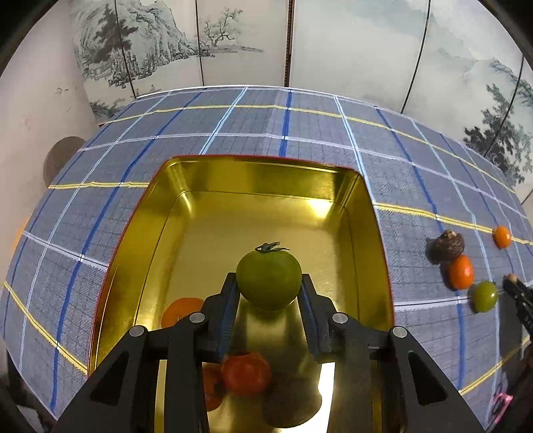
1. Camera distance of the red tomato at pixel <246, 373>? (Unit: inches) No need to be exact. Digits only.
4
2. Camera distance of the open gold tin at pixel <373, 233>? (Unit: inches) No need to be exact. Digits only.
5
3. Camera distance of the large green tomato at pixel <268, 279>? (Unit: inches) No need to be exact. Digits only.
4
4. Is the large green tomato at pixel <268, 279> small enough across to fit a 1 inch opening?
no
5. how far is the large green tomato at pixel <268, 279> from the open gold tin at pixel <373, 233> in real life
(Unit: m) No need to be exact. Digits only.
0.08
